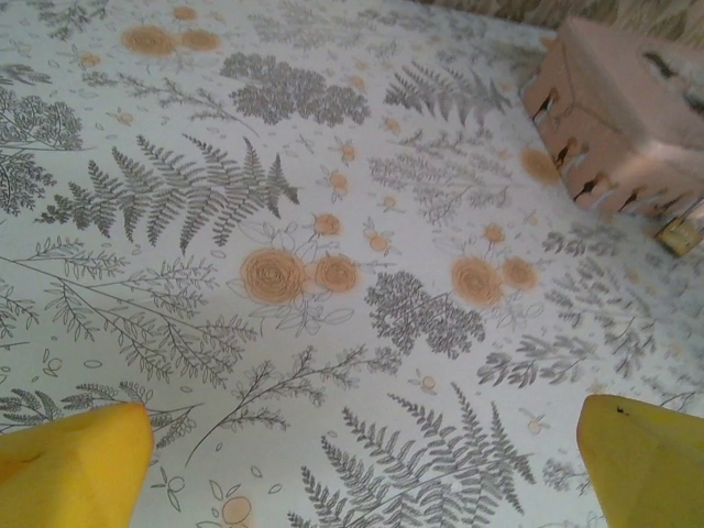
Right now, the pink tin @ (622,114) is 37 cm from the gripper tips.
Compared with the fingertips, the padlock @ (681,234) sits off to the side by 30 cm right.
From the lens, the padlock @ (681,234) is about 39 cm away.
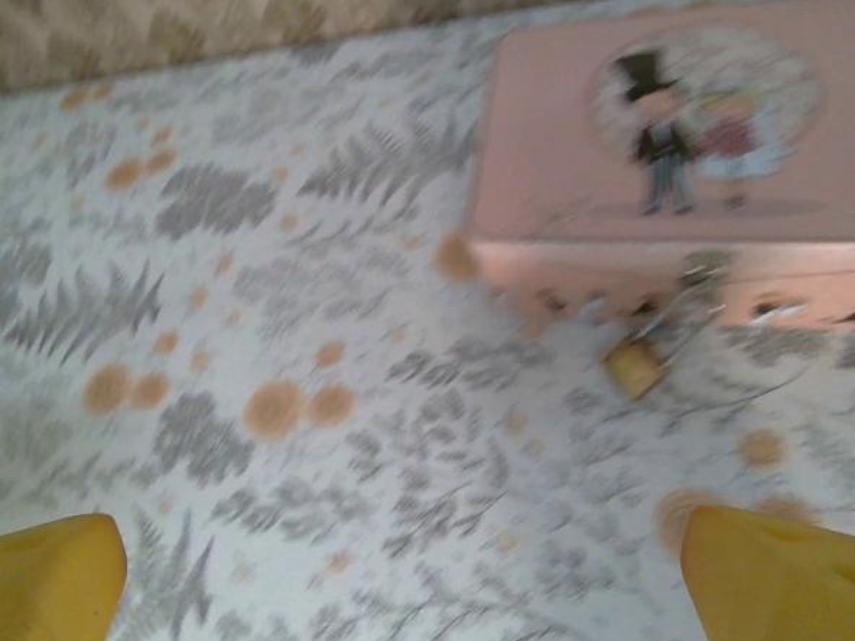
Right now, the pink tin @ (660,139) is 29 cm from the gripper tips.
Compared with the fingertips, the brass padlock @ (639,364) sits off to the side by 13 cm right.
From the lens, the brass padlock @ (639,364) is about 31 cm away.
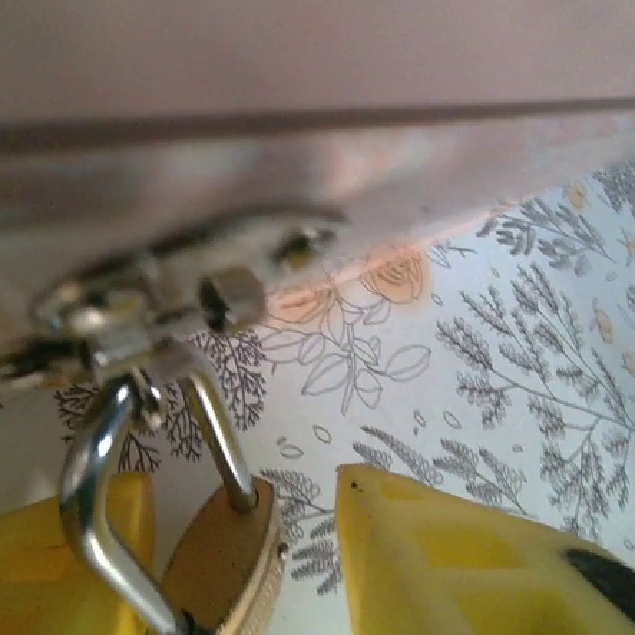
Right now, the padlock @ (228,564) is 1 cm from the gripper tips.
